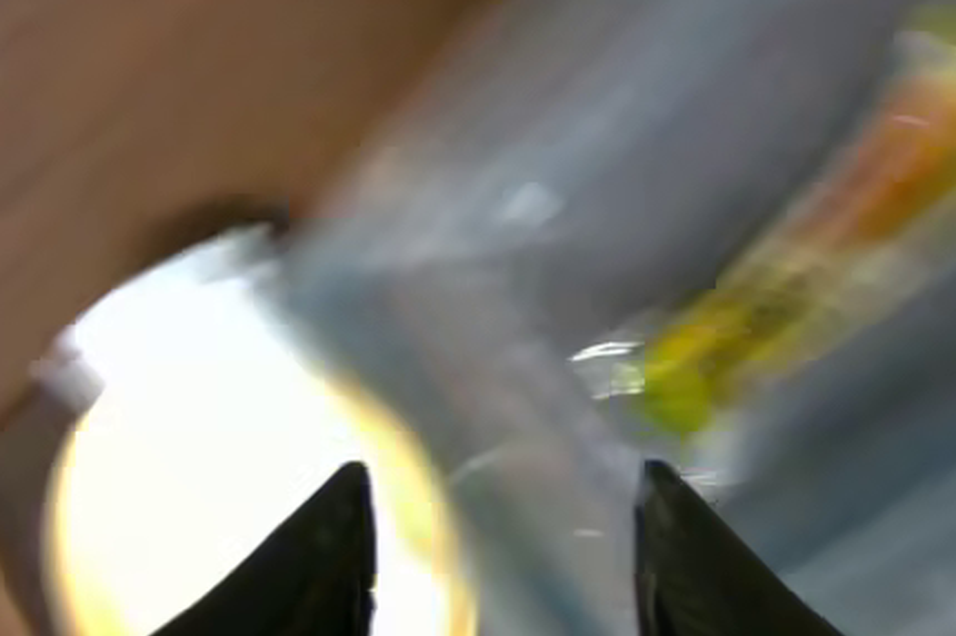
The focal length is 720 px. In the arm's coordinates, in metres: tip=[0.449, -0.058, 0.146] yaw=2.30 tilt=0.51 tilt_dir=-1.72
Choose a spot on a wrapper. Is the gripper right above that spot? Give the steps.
Wrapper: pixel (837, 243)
Where the gripper would land: (649, 350)
Gap right in the picture: about 0.055 m
Gap up in the picture: about 0.036 m
Picture right, in the arm's axes = (cos(yaw), sin(yaw)) = (cos(2.30), sin(2.30)) = (-0.666, 0.746)
Picture up, in the arm's axes = (-sin(yaw), cos(yaw)) = (-0.746, -0.666)
Move = gap right * picture right + gap up * picture up = 0.055 * (-0.666, 0.746) + 0.036 * (-0.746, -0.666) = (-0.063, 0.017) m
New position = tip + move = (0.449, -0.058) + (-0.063, 0.017) = (0.386, -0.041) m
Length of the move = sqrt((-0.063)^2 + 0.017^2) = 0.065 m
Lined up (within 0.02 m)? 0.065 >= 0.02, so no
